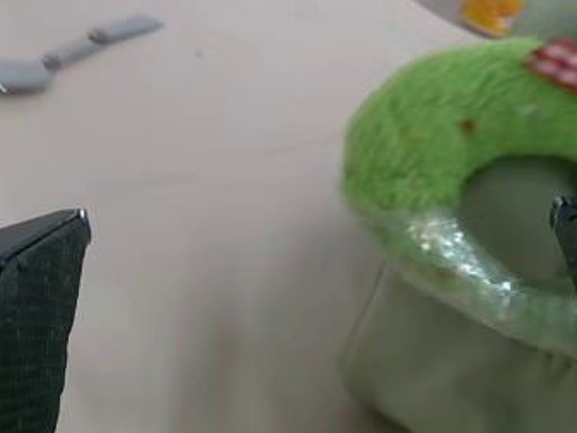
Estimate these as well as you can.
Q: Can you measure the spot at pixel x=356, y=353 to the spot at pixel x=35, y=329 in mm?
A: 139
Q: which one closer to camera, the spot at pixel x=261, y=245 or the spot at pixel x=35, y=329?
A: spot at pixel x=35, y=329
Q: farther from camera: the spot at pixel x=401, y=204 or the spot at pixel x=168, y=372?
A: spot at pixel x=168, y=372
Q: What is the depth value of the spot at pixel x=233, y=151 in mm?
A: 316
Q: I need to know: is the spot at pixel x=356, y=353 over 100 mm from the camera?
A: Yes
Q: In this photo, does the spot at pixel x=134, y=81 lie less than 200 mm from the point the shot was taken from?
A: No
